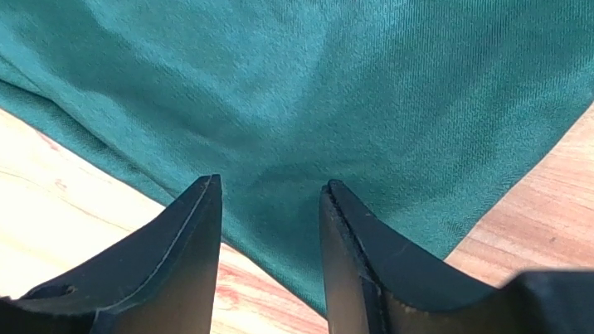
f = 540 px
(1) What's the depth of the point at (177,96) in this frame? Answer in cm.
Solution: The point at (177,96) sits about 17.7 centimeters away.
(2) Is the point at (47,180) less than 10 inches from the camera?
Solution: yes
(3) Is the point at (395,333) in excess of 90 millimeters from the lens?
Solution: no
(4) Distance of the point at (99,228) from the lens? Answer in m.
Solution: About 0.197 meters from the camera.
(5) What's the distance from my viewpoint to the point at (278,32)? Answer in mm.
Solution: The point at (278,32) sits about 170 millimeters away.
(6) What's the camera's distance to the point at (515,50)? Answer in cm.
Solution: Somewhere near 16.8 centimeters.
